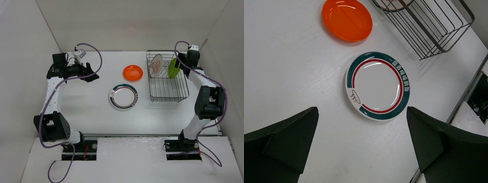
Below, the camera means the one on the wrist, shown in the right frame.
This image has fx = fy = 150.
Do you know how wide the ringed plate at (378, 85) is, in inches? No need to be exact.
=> 8 inches or so.
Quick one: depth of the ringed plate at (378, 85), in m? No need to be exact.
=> Its depth is about 0.43 meters.
